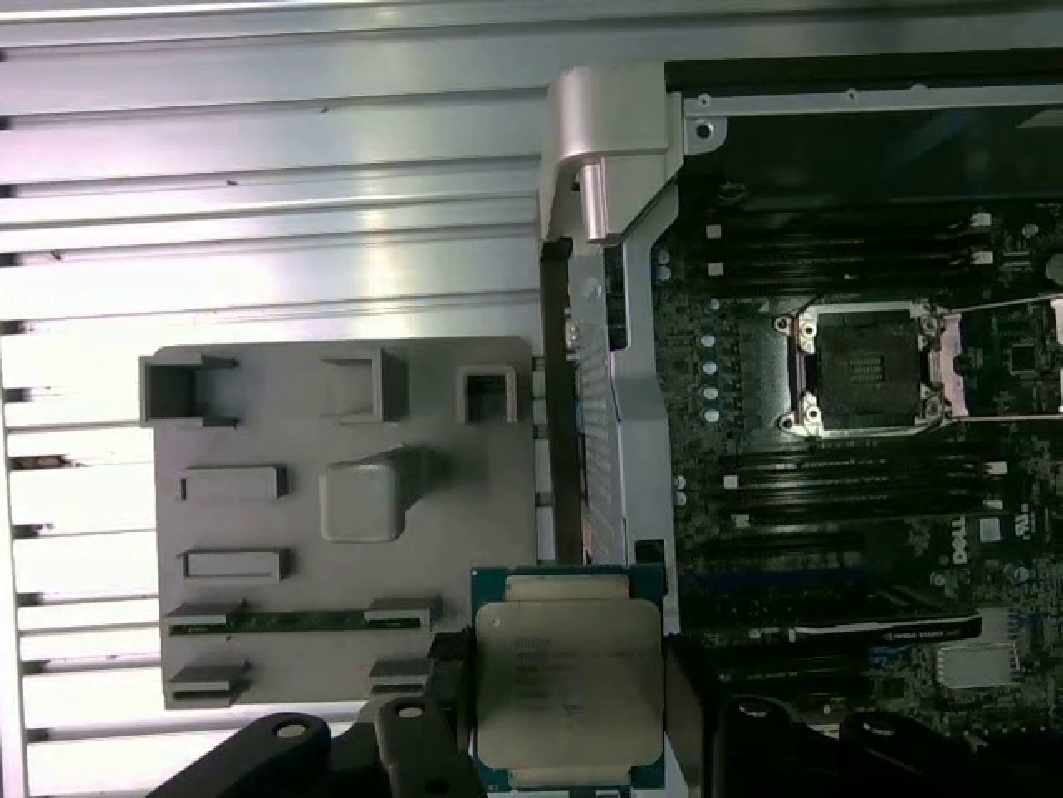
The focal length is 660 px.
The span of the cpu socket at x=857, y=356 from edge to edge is 79 millimetres.
